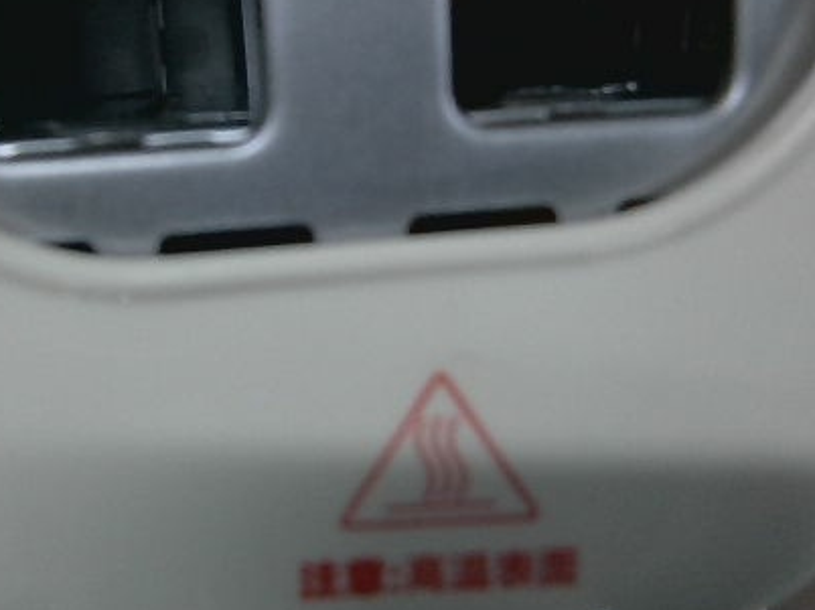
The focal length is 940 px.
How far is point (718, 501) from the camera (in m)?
0.086
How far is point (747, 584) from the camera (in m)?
0.089
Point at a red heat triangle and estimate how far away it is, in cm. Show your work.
Pixel: (438, 452)
Endpoints: (432, 378), (440, 527)
Size in the image = √((440 - 432)² + (527 - 378)²) = 149 px
Actual size ≈ 1.4 cm
Distance from the camera = focal length × actual size / size in the image = 940 × 1.4 / 149 = 8.8 cm
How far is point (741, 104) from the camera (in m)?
0.083
